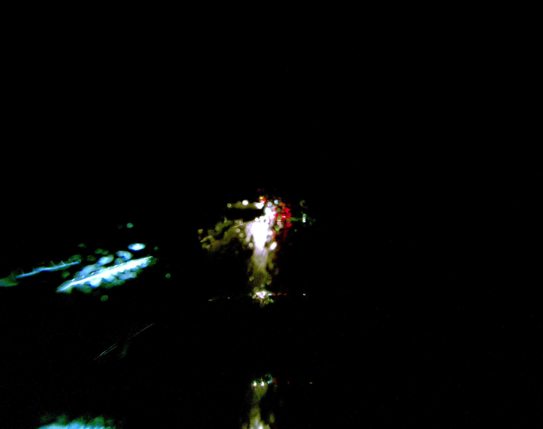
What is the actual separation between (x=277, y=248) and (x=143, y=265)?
5.74m

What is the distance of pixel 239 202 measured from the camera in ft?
81.4

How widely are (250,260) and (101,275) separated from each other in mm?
3831

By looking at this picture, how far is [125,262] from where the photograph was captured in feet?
13.6

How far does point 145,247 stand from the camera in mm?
4092

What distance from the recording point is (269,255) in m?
7.42

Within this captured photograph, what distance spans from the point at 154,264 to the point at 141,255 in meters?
0.32

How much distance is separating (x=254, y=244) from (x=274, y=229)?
14470 millimetres

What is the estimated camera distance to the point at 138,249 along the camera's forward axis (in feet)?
14.1

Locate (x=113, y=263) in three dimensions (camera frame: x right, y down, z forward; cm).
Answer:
(-323, 99, 405)

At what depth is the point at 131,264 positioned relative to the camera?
13.5 feet

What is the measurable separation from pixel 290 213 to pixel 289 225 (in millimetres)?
1416

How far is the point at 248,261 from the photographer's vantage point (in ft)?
22.2

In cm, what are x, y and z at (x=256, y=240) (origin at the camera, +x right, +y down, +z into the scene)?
(-107, 156, 1178)

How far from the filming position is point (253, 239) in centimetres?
1182

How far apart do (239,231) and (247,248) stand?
641 inches

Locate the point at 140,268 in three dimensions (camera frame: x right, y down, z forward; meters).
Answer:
(-2.74, 1.11, 4.12)

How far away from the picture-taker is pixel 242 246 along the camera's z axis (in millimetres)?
9516
